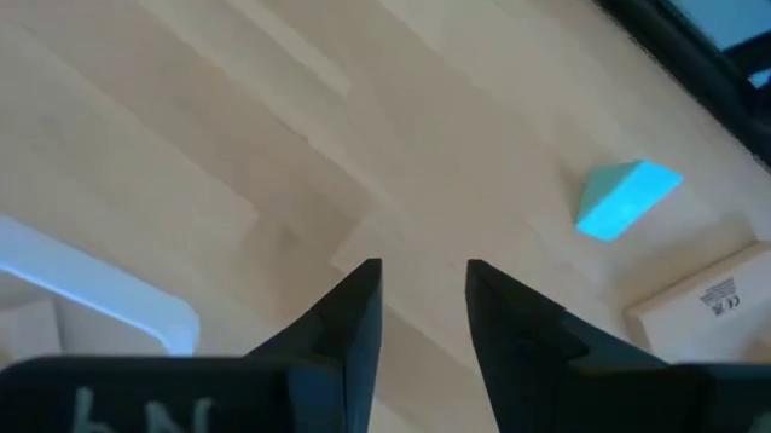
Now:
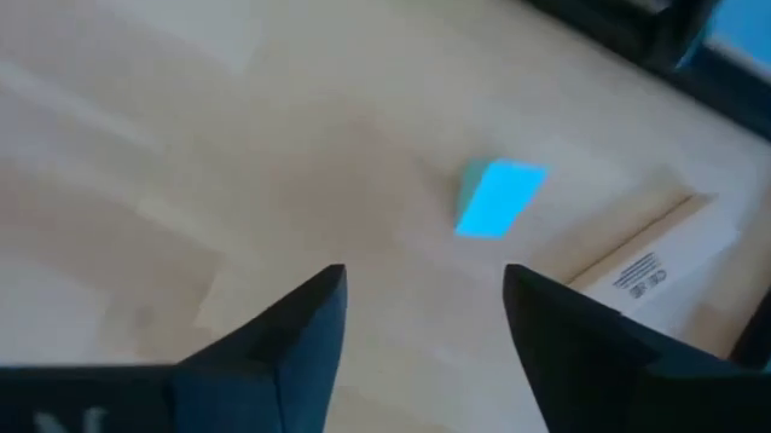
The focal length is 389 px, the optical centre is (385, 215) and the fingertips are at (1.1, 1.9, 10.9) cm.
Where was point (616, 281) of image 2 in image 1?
[703, 296]
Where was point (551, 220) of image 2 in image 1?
[653, 235]
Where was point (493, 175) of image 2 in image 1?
[640, 172]
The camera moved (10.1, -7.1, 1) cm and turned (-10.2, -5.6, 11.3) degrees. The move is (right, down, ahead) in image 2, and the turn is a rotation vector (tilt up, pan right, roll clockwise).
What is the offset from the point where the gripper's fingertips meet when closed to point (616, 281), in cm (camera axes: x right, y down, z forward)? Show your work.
Match in image 1: (703, 296)
Lens distortion: small
With the camera's turn undone = (703, 296) rotated by (10.2, 5.6, -11.3) degrees = (773, 157)
Shift in x = 773 - 616 = 157 px
Pixels from centre = 773 - 385 = 388 px
Depth = (focal length * move right - pixels from centre * move ahead) / shift = (389 * 10.1 - 388 * 1) / 157 = (3928.9 - 388) / 157 = 3540.9 / 157 = 22.6 cm
Right of the camera = (x - centre x) * depth / focal length = (616 - 385) * 22.6 / 389 = 13.4 cm
Down from the camera = (y - centre y) * depth / focal length = (281 - 215) * 22.6 / 389 = 3.8 cm
From the fingertips = (right, down, depth) - fingertips = (13.4, 3.8, 22.6) - (1.1, 1.9, 10.9) = (12.3, 1.9, 11.7) cm
Between the fingers? no
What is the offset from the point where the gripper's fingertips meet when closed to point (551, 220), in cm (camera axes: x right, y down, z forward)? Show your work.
Match in image 1: (653, 235)
Lens distortion: small
With the camera's turn undone = (653, 235) rotated by (10.2, 5.6, -11.3) degrees = (711, 102)
Shift in x = 711 - 551 = 160 px
Pixels from centre = 711 - 385 = 326 px
Depth = (focal length * move right - pixels from centre * move ahead) / shift = (389 * 10.1 - 326 * 1) / 160 = (3928.9 - 326) / 160 = 3602.9 / 160 = 22.5 cm
Right of the camera = (x - centre x) * depth / focal length = (551 - 385) * 22.5 / 389 = 9.6 cm
Down from the camera = (y - centre y) * depth / focal length = (220 - 215) * 22.5 / 389 = 0.3 cm
From the fingertips = (right, down, depth) - fingertips = (9.6, 0.3, 22.5) - (1.1, 1.9, 10.9) = (8.5, -1.6, 11.6) cm
Between the fingers? no
